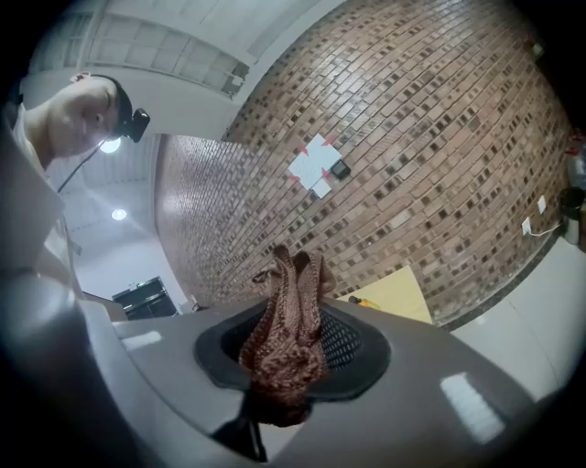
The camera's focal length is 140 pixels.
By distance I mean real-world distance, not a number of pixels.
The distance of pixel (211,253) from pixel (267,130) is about 174.3 cm.
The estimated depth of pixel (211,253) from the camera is 182.0 cm.
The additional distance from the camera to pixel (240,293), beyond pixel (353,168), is 97.3 cm.
